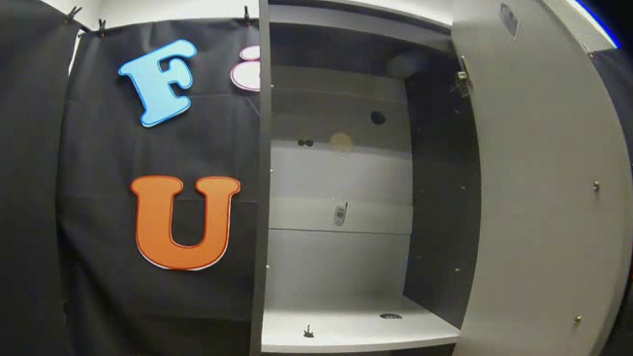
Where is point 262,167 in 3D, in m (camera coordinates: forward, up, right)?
(0.390, 0.016, -0.068)

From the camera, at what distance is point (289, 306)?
1.814 ft

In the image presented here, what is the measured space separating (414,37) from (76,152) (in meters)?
0.975

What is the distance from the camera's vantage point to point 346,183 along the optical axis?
2.298 feet

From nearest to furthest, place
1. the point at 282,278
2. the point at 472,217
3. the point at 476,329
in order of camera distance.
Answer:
the point at 476,329, the point at 472,217, the point at 282,278

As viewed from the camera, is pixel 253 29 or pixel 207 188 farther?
pixel 253 29

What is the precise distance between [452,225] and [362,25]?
1.417 feet

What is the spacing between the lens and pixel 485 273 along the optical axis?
0.424 metres

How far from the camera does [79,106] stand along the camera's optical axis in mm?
787

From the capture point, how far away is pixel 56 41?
672 millimetres

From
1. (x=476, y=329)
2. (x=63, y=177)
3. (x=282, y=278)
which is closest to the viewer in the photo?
(x=476, y=329)

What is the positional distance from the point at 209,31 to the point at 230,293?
0.987 metres

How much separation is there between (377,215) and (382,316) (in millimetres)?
259

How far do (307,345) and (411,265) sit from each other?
0.386m

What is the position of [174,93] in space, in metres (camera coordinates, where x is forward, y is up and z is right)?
(0.874, 0.321, -0.419)

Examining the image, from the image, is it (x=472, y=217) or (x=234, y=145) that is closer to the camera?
(x=472, y=217)

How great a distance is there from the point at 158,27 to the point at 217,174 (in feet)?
2.252

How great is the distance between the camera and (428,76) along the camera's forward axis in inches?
25.87

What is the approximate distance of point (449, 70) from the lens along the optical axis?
565mm

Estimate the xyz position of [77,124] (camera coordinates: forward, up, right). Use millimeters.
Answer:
(774, 244, -737)

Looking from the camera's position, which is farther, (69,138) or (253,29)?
(253,29)

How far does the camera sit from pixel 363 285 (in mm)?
669

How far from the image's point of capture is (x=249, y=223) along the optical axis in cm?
83.3
